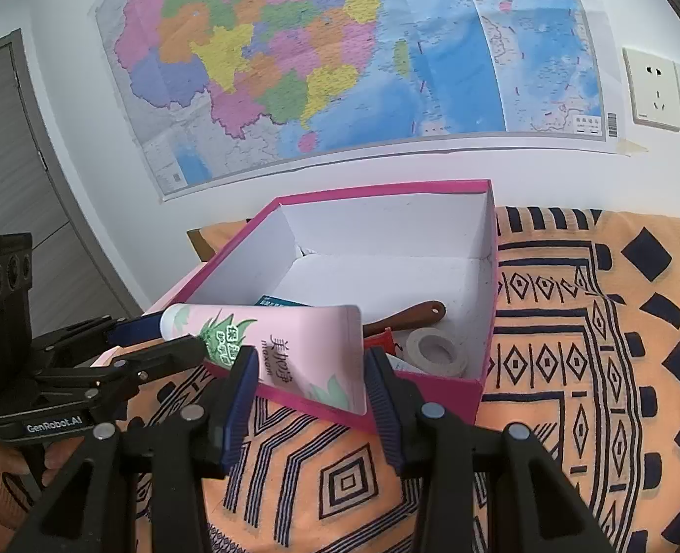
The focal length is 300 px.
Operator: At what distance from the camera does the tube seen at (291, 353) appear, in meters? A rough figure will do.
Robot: 0.13 m
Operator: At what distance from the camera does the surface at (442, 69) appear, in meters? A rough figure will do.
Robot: 0.27 m
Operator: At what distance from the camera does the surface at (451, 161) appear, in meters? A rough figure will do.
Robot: 0.34 m
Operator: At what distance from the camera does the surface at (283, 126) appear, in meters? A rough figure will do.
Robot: 0.41 m
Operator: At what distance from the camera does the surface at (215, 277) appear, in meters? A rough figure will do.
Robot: 0.33 m
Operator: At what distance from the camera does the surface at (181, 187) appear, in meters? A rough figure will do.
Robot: 0.61 m
